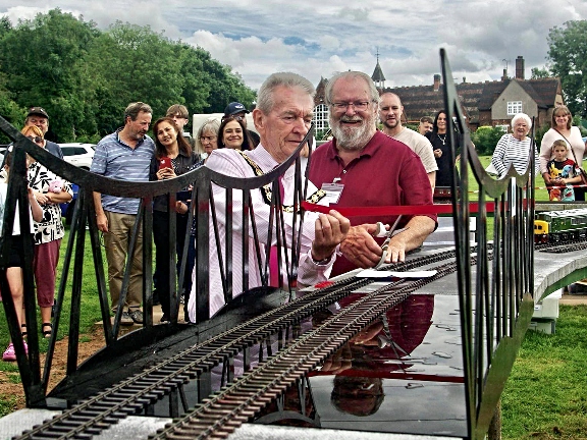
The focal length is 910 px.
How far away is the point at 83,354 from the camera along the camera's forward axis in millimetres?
8659

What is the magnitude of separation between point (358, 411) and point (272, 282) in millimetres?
2569

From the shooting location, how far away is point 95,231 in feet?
10.1

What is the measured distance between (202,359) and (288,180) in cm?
242

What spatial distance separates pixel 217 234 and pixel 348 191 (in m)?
2.47

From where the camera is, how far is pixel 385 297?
4656mm

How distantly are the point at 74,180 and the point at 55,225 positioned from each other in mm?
6486

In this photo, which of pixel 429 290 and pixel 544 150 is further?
pixel 544 150

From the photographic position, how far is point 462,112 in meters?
2.27

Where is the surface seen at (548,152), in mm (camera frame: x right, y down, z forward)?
(4111, -1091, 14620)

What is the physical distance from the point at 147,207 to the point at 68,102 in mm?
74884

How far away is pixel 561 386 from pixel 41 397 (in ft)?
24.8

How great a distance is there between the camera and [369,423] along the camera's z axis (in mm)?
2383

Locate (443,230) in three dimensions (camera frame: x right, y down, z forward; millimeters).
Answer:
(1826, 130, 11029)

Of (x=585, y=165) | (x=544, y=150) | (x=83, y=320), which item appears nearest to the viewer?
(x=83, y=320)

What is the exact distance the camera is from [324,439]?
2191mm

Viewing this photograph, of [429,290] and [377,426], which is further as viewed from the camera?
[429,290]

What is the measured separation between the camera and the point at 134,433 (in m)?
2.19

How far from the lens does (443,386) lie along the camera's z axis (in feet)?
9.32

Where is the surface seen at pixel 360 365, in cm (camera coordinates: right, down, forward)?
(23, 49, 307)

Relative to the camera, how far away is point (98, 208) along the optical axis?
9.49 meters

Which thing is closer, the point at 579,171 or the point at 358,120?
the point at 358,120

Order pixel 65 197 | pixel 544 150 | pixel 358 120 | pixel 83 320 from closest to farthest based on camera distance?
pixel 358 120
pixel 65 197
pixel 83 320
pixel 544 150
